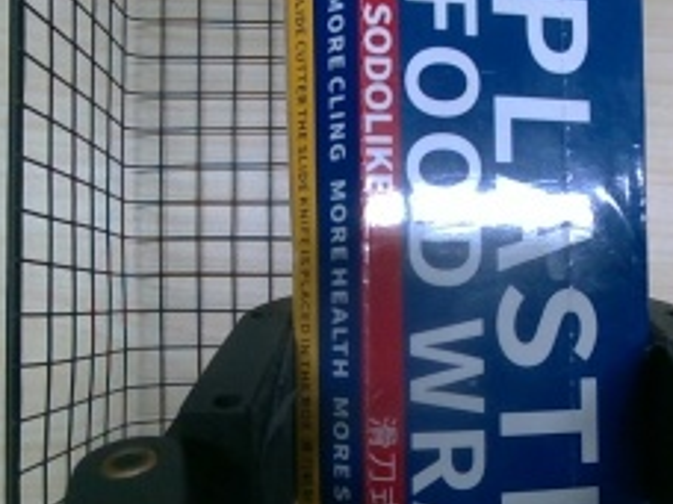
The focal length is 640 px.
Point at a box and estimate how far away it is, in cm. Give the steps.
Position in the image: (467, 101)
Edge pixels: (296, 305), (644, 298)
Apparent size = √((644 - 296)² + (305 - 298)²) = 348 px
Actual size ≈ 4.7 cm
Distance from the camera = focal length × actual size / apparent size = 640 × 4.7 / 348 = 8.6 cm
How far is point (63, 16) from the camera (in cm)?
22.8
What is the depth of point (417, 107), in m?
0.084
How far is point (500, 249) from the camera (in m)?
0.085
